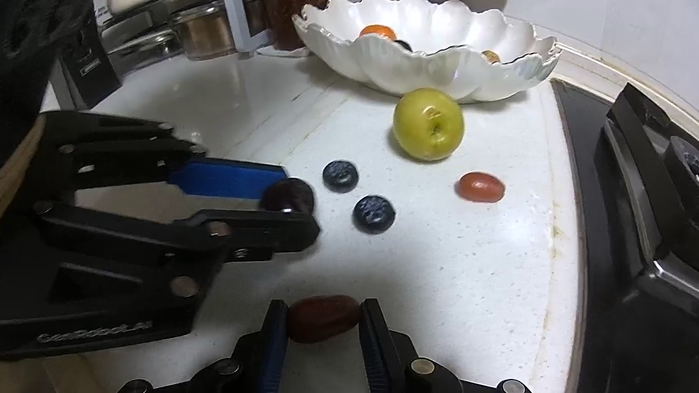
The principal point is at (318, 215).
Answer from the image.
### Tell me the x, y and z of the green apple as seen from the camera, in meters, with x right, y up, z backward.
(0.062, 0.061, -0.173)

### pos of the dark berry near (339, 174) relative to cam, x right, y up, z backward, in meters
(0.010, 0.029, -0.182)

